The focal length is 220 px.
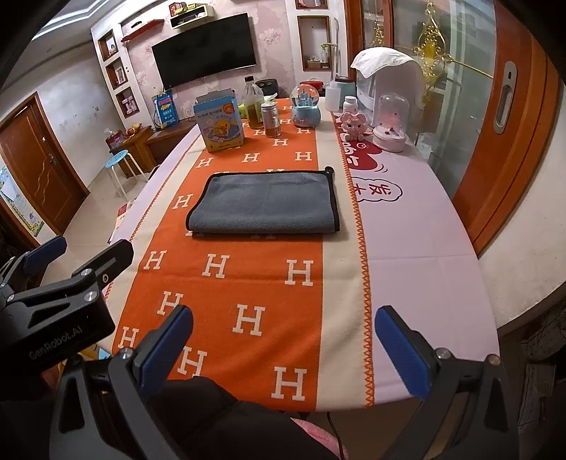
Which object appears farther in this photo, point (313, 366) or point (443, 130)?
point (443, 130)

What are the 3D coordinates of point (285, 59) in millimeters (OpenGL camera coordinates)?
(14, 1855, -1595)

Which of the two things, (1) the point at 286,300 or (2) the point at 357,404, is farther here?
(1) the point at 286,300

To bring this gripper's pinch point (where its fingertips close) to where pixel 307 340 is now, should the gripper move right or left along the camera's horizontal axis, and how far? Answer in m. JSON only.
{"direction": "right", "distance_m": 0.032}

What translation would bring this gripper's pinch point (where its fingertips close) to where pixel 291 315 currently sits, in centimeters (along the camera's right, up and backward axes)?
(1.0, -7.1, -18.0)

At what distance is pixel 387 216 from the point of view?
15.93 inches

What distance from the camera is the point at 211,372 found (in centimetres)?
26.3

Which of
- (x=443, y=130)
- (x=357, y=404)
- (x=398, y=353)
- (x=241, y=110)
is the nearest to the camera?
(x=398, y=353)

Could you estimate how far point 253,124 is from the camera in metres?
0.702

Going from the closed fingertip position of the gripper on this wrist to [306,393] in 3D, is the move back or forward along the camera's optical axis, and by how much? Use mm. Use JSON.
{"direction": "forward", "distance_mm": 107}

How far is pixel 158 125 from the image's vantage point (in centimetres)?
211.5

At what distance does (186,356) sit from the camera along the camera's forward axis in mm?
280

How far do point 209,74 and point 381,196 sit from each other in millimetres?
2343

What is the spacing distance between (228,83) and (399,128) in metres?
2.147

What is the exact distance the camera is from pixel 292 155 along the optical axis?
1.858 feet

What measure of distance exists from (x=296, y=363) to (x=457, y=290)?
30.6cm

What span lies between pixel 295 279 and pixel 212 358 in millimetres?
182

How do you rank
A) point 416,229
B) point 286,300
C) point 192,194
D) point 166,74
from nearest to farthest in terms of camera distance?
point 286,300 → point 416,229 → point 192,194 → point 166,74

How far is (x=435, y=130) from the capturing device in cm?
62.1

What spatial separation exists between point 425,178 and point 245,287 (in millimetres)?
520

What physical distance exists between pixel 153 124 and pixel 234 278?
2.822 m

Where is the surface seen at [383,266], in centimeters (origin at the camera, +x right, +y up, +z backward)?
(16.9, -4.0, -33.9)

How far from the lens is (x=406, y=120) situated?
479 millimetres

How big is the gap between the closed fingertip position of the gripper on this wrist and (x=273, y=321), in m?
0.194

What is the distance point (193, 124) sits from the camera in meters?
1.952

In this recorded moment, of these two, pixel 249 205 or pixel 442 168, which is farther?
pixel 442 168

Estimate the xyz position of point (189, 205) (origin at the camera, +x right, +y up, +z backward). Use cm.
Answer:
(-23.1, 9.3, -49.1)
